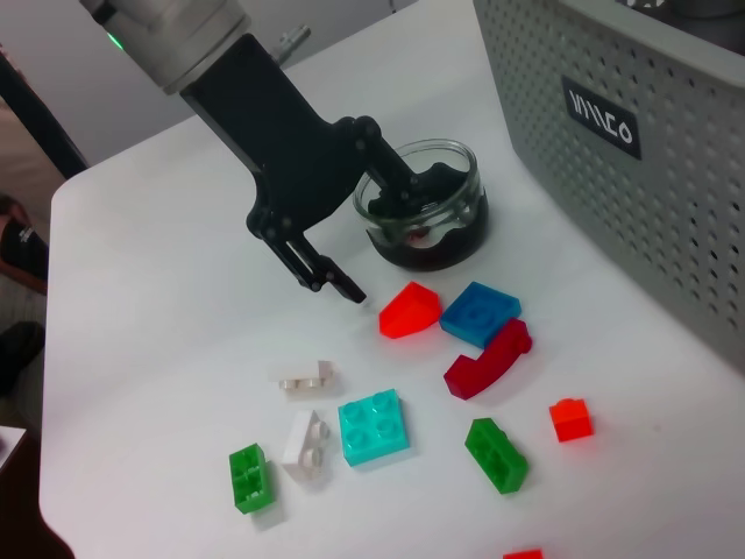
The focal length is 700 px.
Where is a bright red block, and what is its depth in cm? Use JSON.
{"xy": [570, 416], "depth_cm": 31.3}
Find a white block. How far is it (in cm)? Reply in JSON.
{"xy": [304, 451], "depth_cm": 35.1}
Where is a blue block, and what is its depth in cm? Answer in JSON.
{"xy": [477, 315], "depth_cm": 37.7}
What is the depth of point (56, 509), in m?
0.400
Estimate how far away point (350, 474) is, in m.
0.349
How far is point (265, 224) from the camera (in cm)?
36.3
